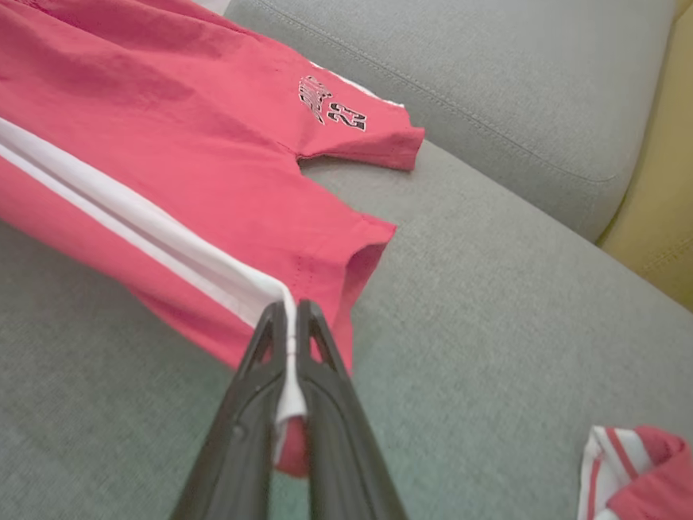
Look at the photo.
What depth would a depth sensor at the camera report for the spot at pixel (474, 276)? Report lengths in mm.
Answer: Approximately 245 mm.
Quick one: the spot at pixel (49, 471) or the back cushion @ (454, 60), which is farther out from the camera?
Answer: The back cushion @ (454, 60).
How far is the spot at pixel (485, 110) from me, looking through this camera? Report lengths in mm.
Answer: Approximately 455 mm.
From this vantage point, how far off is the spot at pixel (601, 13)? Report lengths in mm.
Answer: Approximately 689 mm.
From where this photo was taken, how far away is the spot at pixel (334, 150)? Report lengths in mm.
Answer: Approximately 266 mm.
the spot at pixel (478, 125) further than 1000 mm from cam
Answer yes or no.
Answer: No.
